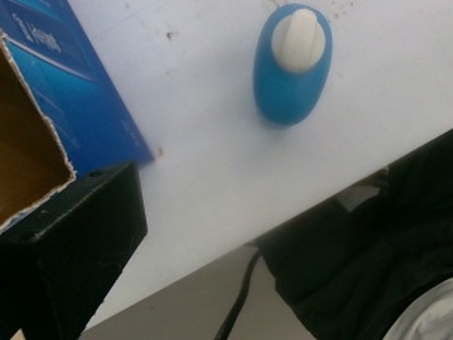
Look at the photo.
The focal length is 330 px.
viewer distance to the bottle located at (292, 63) (centimetres) = 20
max dimension of the bottle located at (292, 63) (centimetres) = 8
the bottle located at (292, 63) span across (centimetres) = 5
